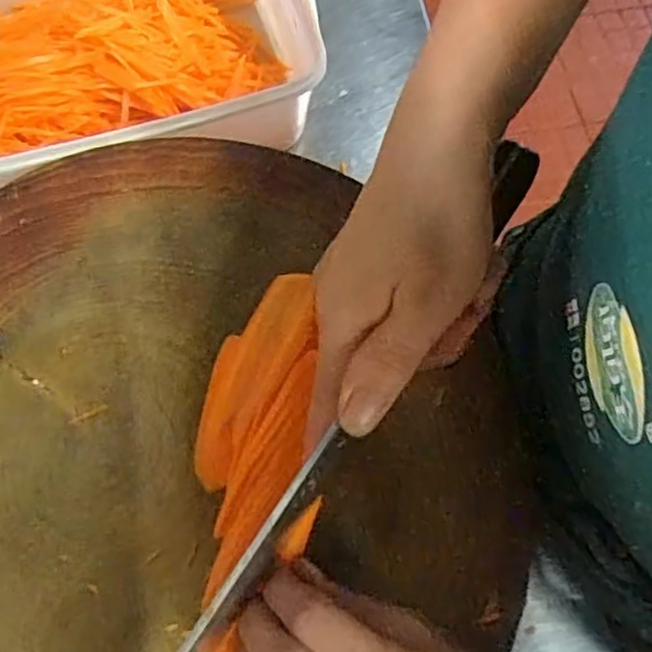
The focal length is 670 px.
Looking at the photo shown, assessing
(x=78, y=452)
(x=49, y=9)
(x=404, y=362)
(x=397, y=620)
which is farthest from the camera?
(x=49, y=9)

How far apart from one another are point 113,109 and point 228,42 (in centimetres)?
13.2

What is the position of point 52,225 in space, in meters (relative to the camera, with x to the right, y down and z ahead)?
(-0.181, -0.067, 0.418)

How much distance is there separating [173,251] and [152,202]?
4.0cm

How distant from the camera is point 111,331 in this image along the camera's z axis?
401mm

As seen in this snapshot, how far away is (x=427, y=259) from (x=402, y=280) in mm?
12

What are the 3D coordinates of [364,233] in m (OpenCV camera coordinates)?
(0.013, -0.037, 0.264)

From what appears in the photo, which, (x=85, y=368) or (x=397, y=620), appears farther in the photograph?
(x=85, y=368)

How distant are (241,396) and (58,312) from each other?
0.436ft

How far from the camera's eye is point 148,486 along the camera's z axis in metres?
0.38

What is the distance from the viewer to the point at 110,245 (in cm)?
41.8

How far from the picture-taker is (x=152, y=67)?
0.49 metres

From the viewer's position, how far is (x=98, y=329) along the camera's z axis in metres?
0.40

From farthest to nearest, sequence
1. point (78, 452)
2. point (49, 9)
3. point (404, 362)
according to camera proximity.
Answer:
point (49, 9) > point (78, 452) > point (404, 362)

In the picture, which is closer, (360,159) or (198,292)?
(198,292)

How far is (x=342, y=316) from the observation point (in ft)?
0.91

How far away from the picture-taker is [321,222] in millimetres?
431

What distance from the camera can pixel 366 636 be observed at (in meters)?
0.30

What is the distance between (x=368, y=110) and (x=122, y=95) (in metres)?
0.21

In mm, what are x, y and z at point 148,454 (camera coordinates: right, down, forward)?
(-105, 72, 386)

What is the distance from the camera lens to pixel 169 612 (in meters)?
0.36

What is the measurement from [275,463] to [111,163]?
23.2 cm

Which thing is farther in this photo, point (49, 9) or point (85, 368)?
point (49, 9)
